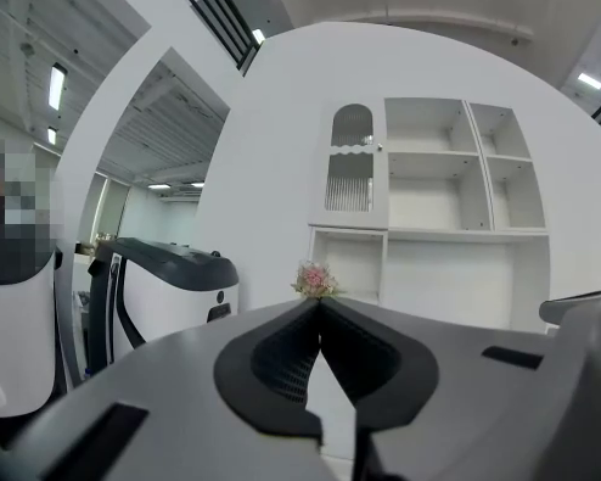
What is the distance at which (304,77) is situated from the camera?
114.3cm

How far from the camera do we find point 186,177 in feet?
12.348

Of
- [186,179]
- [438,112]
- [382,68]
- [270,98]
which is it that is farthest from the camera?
[186,179]

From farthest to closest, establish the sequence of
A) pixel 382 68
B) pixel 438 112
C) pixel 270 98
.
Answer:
pixel 270 98 → pixel 382 68 → pixel 438 112

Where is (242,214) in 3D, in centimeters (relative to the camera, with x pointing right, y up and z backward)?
(-36.9, 15.7, -114.5)

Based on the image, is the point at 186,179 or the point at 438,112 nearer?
the point at 438,112

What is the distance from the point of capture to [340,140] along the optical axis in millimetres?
692

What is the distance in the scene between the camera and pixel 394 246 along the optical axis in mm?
798

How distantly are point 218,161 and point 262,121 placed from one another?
478mm

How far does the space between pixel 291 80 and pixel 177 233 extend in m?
5.025

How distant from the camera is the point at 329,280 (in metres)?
0.558

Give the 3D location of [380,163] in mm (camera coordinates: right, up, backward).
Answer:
(302, 287, -616)

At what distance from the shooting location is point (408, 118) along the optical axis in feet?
2.362

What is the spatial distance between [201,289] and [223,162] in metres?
1.058

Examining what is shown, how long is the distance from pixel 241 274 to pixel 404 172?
104.1 centimetres

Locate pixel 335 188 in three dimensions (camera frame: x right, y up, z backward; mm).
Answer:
(132, 200, -675)

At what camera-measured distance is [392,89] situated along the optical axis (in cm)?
84.6

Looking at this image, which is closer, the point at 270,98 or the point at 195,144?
the point at 270,98

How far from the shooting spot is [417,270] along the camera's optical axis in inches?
29.42

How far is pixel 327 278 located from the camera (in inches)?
22.06

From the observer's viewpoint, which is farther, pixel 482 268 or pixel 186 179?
pixel 186 179

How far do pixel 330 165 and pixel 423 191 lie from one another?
1.612ft

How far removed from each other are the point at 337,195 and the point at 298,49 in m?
1.841
